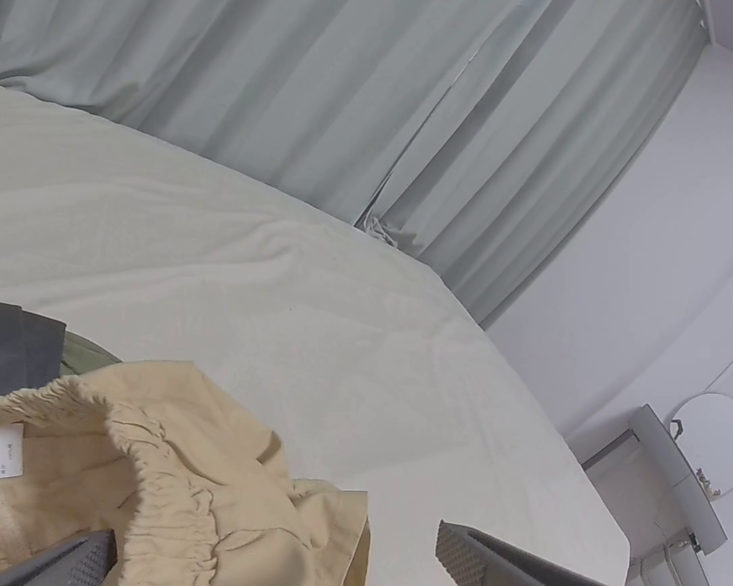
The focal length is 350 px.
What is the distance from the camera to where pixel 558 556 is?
49.7 centimetres

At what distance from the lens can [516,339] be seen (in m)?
2.250

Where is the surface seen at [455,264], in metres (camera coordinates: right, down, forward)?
(0.473, -0.154, 1.909)

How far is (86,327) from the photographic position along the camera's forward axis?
241mm

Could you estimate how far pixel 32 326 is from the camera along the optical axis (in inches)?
6.69

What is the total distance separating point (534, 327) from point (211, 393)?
2.311 m

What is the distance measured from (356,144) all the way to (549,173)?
42.19 inches

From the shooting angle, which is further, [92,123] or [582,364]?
[582,364]

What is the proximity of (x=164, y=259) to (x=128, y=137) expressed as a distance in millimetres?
565

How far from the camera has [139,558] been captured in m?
0.060

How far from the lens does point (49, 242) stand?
0.281m

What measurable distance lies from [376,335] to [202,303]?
35.5 centimetres

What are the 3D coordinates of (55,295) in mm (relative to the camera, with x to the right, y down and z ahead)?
(-279, -10, 238)

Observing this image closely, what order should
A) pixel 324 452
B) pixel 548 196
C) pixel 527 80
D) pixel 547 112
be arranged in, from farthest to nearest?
pixel 548 196, pixel 547 112, pixel 527 80, pixel 324 452

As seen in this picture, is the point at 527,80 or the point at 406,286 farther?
the point at 527,80

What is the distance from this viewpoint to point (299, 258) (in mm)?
720

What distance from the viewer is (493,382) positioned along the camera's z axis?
98.4 centimetres

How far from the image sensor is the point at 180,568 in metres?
0.067

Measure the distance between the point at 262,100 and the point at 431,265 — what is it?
116.2 cm

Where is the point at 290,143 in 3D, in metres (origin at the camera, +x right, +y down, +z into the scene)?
(-0.226, -0.495, 1.109)

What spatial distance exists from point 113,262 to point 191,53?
2.680 feet

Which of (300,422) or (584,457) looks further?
(584,457)

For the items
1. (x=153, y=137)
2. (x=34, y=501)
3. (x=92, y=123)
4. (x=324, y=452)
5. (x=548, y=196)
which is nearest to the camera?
(x=34, y=501)
